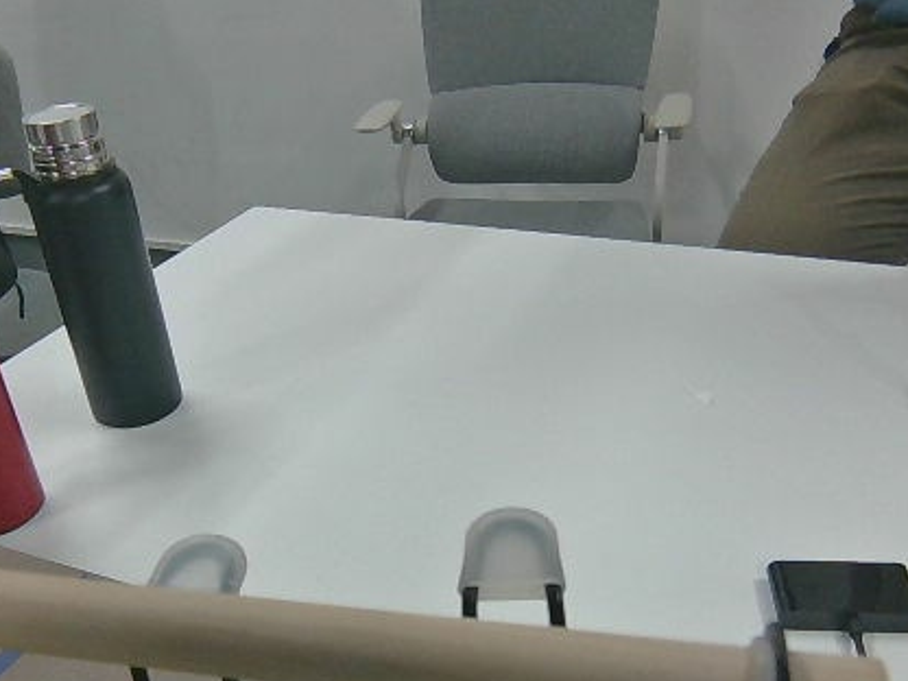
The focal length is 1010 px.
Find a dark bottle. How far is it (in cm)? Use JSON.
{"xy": [81, 199], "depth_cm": 67.9}
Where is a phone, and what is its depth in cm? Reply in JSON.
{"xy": [823, 596], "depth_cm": 54.4}
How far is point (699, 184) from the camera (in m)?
2.164
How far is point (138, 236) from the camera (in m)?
0.722
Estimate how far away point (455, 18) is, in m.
1.925
